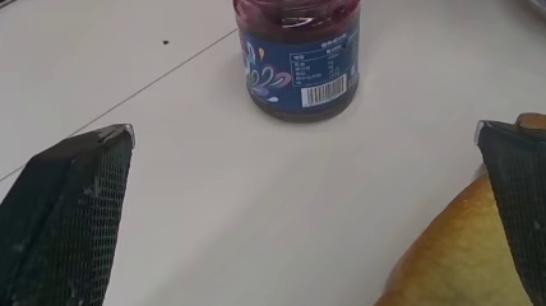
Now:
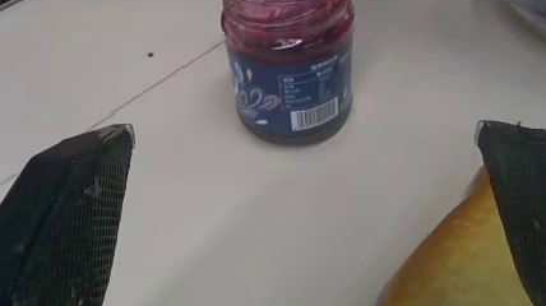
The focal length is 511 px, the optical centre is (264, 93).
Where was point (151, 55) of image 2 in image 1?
[166, 42]
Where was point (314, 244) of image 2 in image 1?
[327, 224]
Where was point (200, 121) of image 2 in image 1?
[215, 106]
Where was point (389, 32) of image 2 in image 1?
[400, 20]
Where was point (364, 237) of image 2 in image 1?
[375, 218]
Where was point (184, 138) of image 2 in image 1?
[199, 122]
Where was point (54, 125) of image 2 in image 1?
[72, 110]
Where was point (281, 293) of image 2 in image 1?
[295, 270]
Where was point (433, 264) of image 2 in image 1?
[443, 242]
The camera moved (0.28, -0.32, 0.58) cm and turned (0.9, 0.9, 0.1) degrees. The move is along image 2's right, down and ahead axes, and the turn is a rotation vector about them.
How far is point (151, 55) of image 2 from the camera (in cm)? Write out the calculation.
Match in image 1: (166, 42)
Lens distortion: small
Without the rotation = (166, 42) rotated by (-0.9, -0.9, -0.1) degrees = (158, 50)
Disparity in x = 158 - 151 = 7 px, too small to triangulate
Depth by eye ~ 30.9 cm
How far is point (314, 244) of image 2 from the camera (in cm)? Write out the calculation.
Match in image 1: (327, 224)
Lens distortion: small
Without the rotation = (327, 224) rotated by (-0.9, -0.9, -0.1) degrees = (319, 232)
Disparity in y = 232 - 244 = -12 px
Pixels from centre = 232 - 93 = 139 px
Depth = (focal length * move down - pixels from centre * move ahead) / disparity = (511 * (-0.32) - 139 * 0.58) / (-12) = (-163.52 - 80.62) / (-12) = -244.14 / (-12) = 20.3 cm
